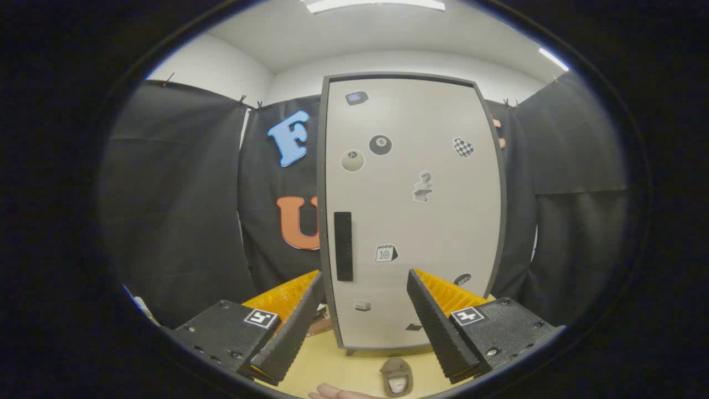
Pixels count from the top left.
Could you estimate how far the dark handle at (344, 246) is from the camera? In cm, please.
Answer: 31.1
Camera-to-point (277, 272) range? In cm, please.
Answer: 97.4
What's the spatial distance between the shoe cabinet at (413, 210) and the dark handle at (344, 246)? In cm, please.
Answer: 14.2
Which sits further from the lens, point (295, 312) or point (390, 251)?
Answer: point (390, 251)
